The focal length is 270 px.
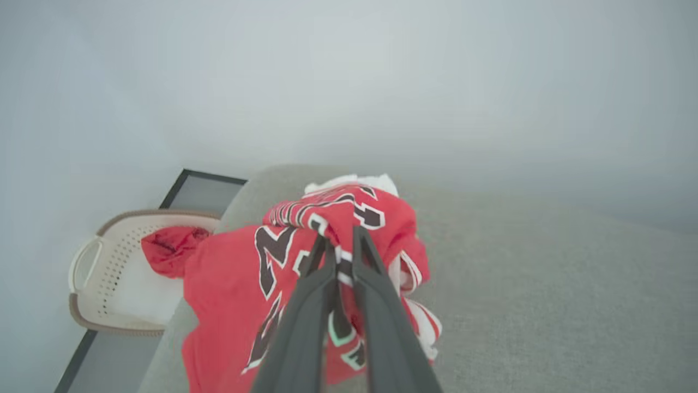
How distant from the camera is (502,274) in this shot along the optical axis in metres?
0.292

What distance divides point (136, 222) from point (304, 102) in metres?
0.486

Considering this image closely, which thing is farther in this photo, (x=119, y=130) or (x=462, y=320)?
(x=119, y=130)

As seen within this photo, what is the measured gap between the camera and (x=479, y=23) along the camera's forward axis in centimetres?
30.2

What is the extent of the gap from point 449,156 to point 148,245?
25.57 inches

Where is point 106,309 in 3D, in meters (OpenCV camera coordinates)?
(-0.516, 0.214, 0.545)

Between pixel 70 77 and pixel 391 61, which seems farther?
pixel 70 77

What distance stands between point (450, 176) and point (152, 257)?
0.648m

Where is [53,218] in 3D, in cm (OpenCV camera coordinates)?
(-57.7, 1.9, 49.2)

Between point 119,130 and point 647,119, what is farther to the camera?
point 119,130

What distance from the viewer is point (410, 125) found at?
445mm

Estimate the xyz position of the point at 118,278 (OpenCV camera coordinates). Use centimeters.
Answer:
(-53.7, 16.1, 60.1)

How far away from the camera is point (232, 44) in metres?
0.390

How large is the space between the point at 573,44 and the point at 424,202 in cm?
25.0

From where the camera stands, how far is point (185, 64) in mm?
440

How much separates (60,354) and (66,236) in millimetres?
267

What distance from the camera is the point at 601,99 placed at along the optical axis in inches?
13.42

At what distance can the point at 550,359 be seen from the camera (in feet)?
0.799

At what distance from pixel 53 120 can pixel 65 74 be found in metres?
0.086

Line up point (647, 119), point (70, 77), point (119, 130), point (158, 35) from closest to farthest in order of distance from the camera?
point (647, 119) < point (158, 35) < point (70, 77) < point (119, 130)

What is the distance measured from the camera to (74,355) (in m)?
0.568

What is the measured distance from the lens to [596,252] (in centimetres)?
31.3

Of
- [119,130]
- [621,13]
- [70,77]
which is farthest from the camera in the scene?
[119,130]
